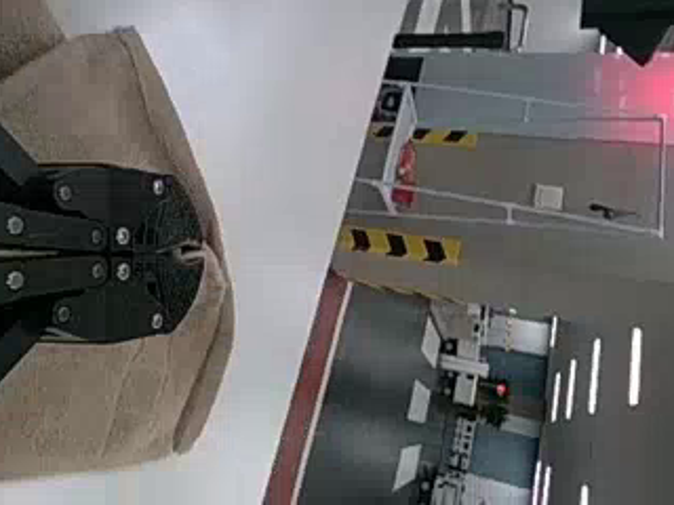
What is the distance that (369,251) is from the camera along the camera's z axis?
2.317 meters

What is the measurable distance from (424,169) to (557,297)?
0.948 m

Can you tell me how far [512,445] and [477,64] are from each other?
512.48 inches

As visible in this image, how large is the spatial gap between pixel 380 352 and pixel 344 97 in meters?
3.933

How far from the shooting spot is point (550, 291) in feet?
7.311

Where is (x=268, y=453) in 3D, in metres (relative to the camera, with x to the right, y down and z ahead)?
(-0.079, 0.234, 0.534)

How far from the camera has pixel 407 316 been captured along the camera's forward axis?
5324mm

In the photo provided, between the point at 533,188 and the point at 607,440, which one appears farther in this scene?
the point at 607,440

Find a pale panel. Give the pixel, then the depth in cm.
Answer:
(630, 95), 227.6 cm

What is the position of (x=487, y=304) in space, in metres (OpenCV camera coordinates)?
(0.900, 0.308, 2.692)

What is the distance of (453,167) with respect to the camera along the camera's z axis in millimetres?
2288

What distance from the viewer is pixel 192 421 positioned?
0.365 m

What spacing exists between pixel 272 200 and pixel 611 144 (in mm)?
2162

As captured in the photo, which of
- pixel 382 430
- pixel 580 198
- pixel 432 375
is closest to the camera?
pixel 580 198

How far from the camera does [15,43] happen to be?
212 millimetres

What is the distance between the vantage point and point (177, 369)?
1.149ft

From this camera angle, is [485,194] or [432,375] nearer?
[485,194]

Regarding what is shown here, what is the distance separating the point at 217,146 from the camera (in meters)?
0.390
